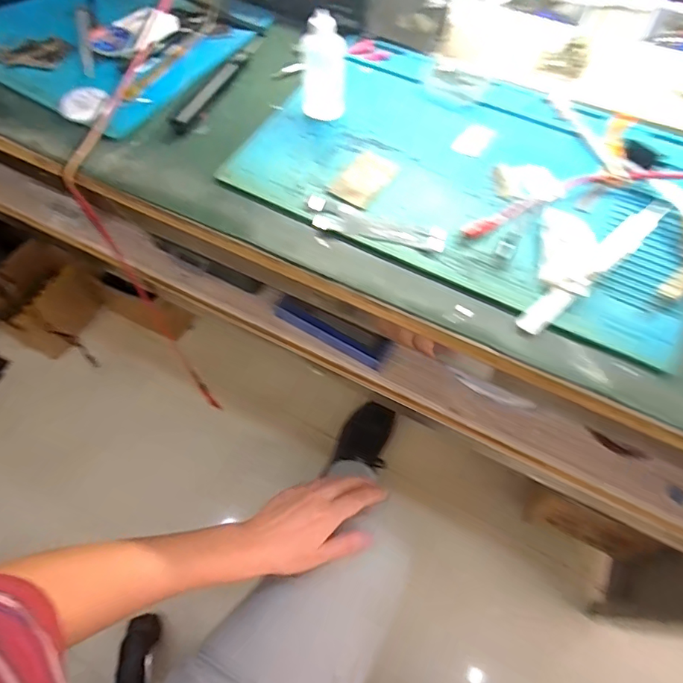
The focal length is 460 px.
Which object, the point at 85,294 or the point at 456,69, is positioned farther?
the point at 85,294

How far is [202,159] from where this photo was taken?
40.9 cm

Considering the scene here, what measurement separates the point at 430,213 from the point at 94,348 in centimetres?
103.8

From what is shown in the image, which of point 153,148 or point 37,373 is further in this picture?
point 37,373

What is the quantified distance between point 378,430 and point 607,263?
675 millimetres

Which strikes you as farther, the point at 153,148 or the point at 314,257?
the point at 153,148

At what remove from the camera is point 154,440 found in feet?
3.709

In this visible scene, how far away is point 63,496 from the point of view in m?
1.073

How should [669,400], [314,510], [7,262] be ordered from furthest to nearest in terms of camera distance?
1. [7,262]
2. [314,510]
3. [669,400]

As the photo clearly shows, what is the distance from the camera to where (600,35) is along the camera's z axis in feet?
1.567

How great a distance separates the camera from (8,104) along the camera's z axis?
1.471 feet

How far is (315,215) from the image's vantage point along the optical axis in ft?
1.225

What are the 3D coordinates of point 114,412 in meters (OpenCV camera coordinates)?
(-0.561, 0.176, 1.144)

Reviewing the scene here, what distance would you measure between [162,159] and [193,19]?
21.0 centimetres

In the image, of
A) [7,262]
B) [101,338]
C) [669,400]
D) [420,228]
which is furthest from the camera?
[101,338]

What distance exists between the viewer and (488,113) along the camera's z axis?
0.431 meters

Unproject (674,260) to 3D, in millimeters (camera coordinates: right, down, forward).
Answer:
(250, -61, 347)

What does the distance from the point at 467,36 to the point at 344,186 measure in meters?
0.237

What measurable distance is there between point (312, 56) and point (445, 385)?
32.2cm

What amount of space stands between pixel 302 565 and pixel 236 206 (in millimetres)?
347

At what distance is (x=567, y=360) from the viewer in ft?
1.035

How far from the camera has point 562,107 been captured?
0.438 metres

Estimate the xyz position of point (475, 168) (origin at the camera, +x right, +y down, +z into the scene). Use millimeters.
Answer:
(117, -151, 404)
